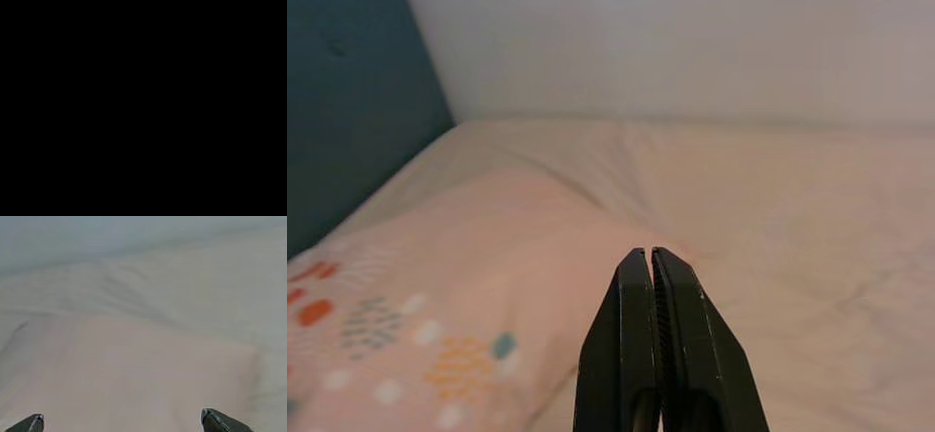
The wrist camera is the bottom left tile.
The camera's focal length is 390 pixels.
| nearer the camera, pixel (42,311) or the pillow at (118,411) | the pillow at (118,411) |
| distance camera to pixel (24,372) | 43.9 centimetres |
| straight-line distance pixel (267,264) to the pillow at (118,411) | 58.2 centimetres |
| pixel (267,264) observed depth | 85.0 centimetres |
| pixel (137,401) z distance from camera | 39.1 centimetres |
| nearer item, pixel (77,335) vs pixel (177,261) | pixel (77,335) |
